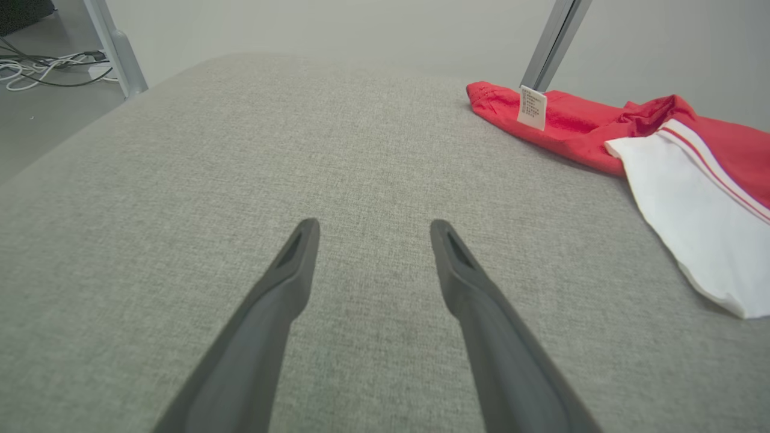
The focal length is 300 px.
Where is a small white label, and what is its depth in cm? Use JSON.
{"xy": [533, 100], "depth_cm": 22.6}
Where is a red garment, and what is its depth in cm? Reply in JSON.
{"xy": [584, 122], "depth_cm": 25.7}
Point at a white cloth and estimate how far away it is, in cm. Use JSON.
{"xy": [714, 235], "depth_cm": 17.7}
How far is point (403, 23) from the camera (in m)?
0.598
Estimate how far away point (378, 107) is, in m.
0.264
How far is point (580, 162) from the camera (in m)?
0.217
